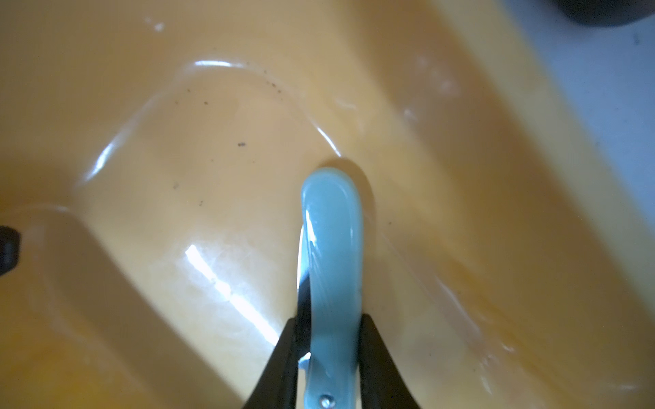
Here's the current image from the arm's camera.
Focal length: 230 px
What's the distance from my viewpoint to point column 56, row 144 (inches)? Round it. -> 3
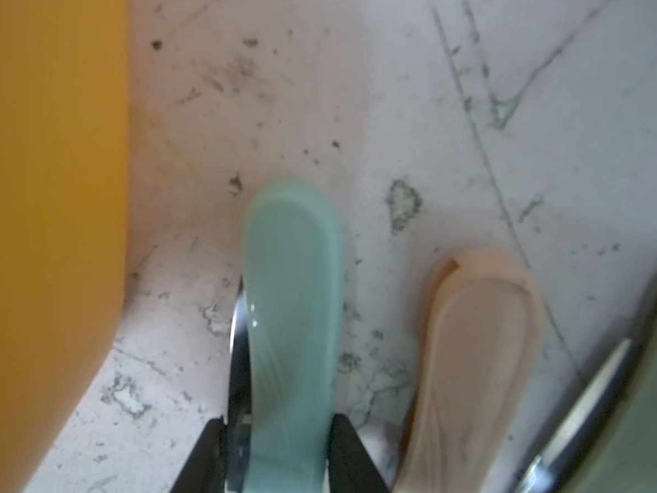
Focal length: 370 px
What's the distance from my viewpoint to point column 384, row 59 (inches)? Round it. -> 3
